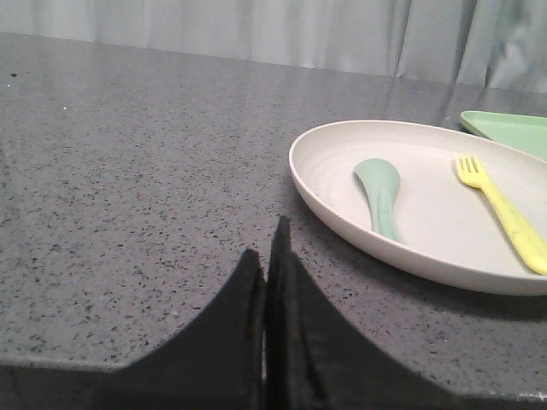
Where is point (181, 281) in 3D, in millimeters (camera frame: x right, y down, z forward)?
(-49, 50, 220)

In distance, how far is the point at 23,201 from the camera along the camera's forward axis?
0.892 feet

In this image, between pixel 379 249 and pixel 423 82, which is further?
pixel 423 82

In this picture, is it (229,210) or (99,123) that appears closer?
(229,210)

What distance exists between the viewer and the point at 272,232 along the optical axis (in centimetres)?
26.9

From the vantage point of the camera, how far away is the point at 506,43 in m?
0.746

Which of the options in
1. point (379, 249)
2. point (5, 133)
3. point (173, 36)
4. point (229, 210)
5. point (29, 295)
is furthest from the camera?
point (173, 36)

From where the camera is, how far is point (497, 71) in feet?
2.516

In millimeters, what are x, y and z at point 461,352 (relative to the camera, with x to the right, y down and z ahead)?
(88, 78, 198)

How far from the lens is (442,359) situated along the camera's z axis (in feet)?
0.635

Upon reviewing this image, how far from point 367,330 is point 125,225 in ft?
0.508

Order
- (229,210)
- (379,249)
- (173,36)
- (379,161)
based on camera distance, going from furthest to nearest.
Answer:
(173,36) → (379,161) → (229,210) → (379,249)

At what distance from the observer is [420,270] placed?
0.225m

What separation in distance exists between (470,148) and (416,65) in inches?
16.41

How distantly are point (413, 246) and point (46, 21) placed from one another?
731 millimetres

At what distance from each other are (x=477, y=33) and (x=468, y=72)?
2.61 inches

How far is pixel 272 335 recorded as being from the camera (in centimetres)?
10.4

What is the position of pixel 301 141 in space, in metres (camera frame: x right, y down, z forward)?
(0.022, -0.036, 0.335)

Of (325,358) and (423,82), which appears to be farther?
(423,82)

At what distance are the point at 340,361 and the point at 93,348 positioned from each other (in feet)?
0.483

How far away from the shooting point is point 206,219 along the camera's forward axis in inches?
10.79

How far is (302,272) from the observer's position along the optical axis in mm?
105

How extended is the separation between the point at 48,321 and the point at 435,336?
18.0 cm
